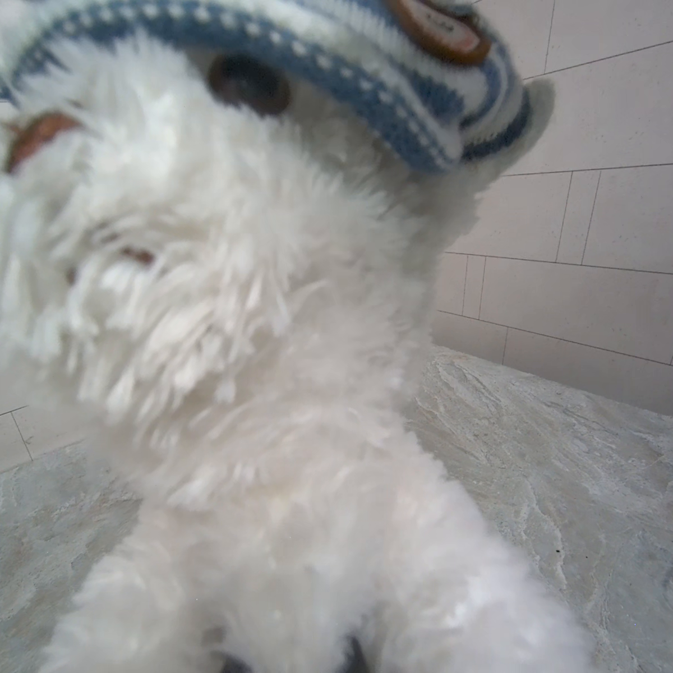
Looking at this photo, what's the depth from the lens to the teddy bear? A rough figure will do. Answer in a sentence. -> The teddy bear sits 0.06 meters from the camera.
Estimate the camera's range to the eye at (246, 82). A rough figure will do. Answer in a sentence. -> The picture puts the eye at (246, 82) at a depth of 0.06 meters.
